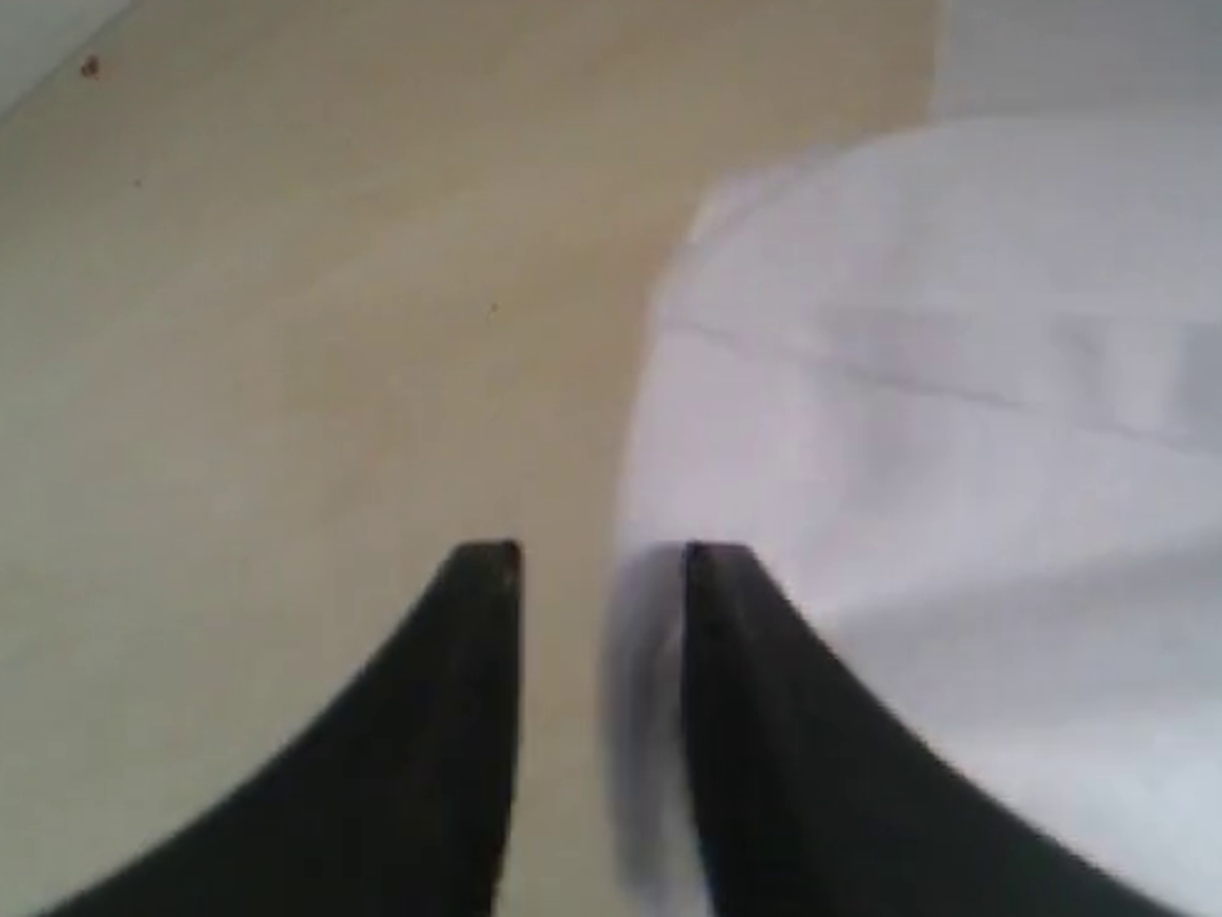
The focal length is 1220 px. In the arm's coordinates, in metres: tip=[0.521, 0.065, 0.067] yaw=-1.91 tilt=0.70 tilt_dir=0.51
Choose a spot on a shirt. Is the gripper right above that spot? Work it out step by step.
Shirt: pixel (1049, 509)
Where the gripper would land: (921, 542)
Offset right in the image: about 0.020 m
Offset up in the image: about 0.006 m
Image right, in the arm's axes = (cos(yaw), sin(yaw)) = (cos(-1.91), sin(-1.91)) = (-0.333, -0.943)
Image up, in the arm's axes = (-sin(yaw), cos(yaw)) = (0.943, -0.333)
Move = offset right * image right + offset up * image up = 0.020 * (-0.333, -0.943) + 0.006 * (0.943, -0.333) = (-0.001, -0.021) m
New position = tip + move = (0.521, 0.065) + (-0.001, -0.021) = (0.520, 0.044) m
Distance to move = sqrt((-0.001)^2 + (-0.021)^2) = 0.021 m
Lined up (within 0.02 m)? 0.021 >= 0.02, so no
